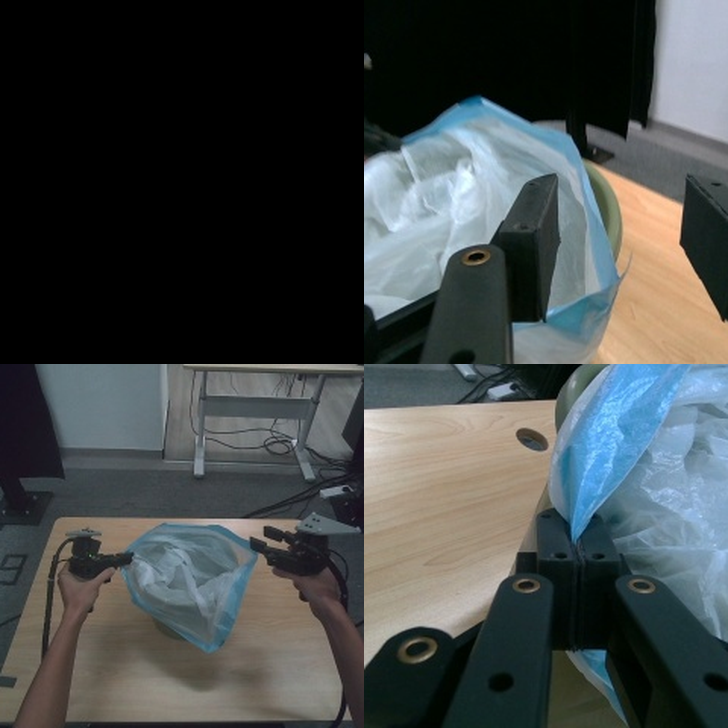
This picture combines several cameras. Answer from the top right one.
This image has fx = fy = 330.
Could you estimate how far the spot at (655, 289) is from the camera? The spot at (655, 289) sits about 39.1 centimetres away.
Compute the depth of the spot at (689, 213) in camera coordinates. Close to 9.7 centimetres.
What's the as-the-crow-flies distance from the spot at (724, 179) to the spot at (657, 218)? Looks like 127.9 centimetres.
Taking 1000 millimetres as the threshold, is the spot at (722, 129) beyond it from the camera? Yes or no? Yes.
